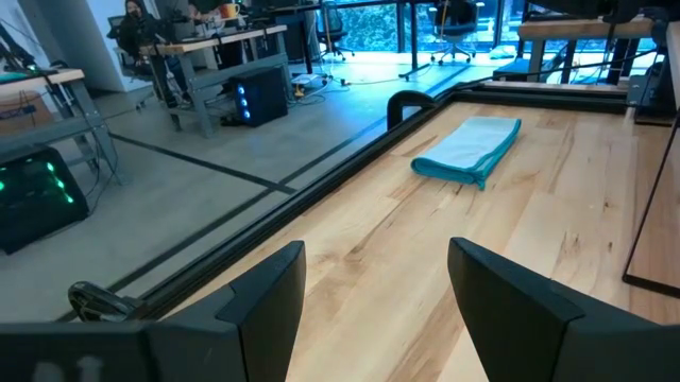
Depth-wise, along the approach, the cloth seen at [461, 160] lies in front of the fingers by 14.2 in.
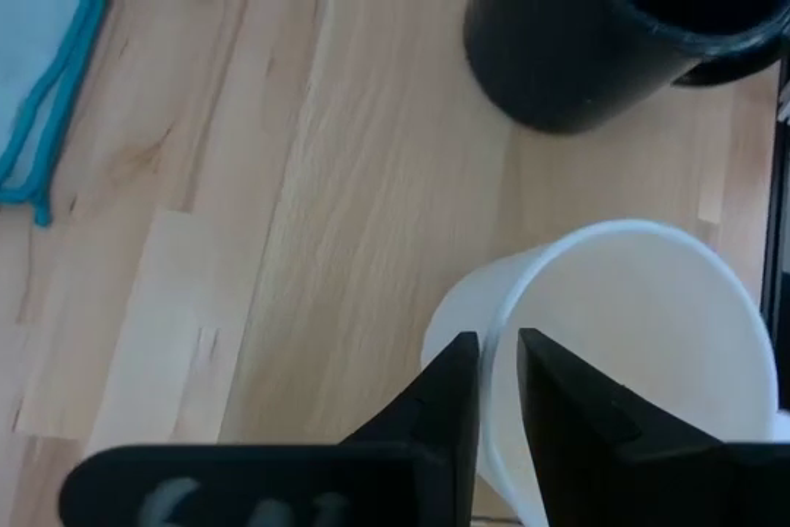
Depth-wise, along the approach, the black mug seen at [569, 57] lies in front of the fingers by 3.0 in.
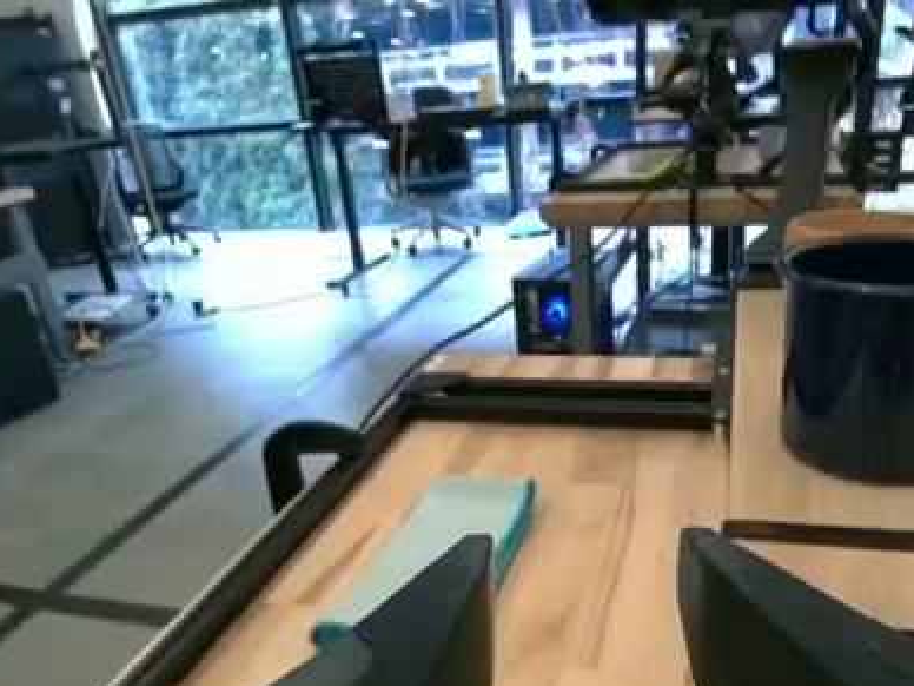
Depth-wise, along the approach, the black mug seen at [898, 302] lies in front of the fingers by 7.9 in.
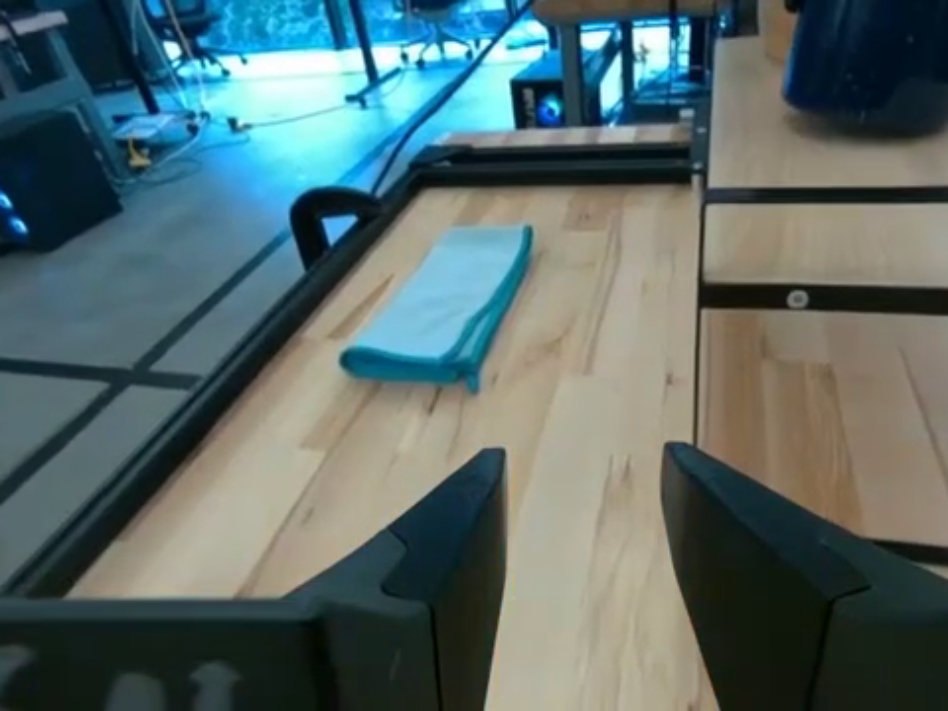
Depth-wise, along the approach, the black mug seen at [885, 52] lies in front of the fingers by 10.1 in.
